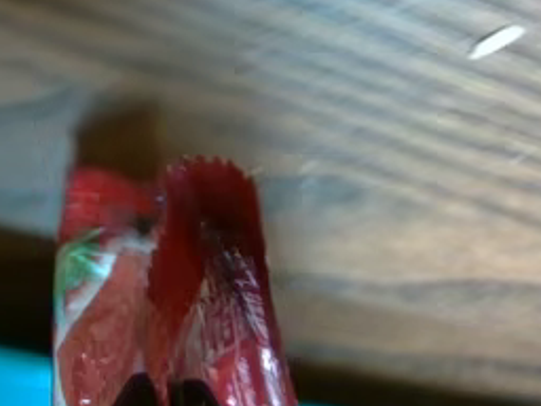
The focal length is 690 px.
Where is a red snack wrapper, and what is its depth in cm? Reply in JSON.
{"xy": [163, 309], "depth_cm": 10.0}
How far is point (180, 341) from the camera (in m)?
0.10
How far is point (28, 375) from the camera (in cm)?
13.1
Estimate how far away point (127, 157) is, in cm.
11.8
